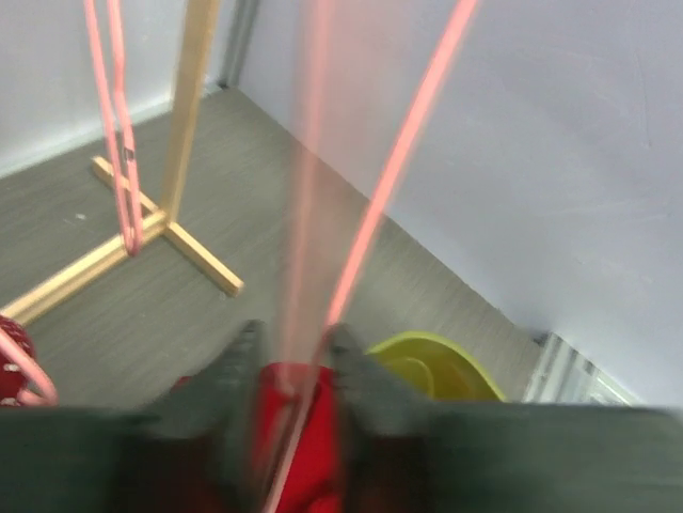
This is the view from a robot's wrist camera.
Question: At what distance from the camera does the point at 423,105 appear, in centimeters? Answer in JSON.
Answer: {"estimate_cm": 70.5}

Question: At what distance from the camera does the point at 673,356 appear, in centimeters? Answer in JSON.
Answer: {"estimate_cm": 70.1}

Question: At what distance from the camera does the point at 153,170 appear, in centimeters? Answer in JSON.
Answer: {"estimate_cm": 65.6}

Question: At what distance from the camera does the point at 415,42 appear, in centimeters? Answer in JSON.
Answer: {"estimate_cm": 66.1}

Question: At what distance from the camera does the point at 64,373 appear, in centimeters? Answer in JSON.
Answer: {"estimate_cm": 45.6}

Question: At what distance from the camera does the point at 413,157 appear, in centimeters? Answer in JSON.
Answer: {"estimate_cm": 75.4}

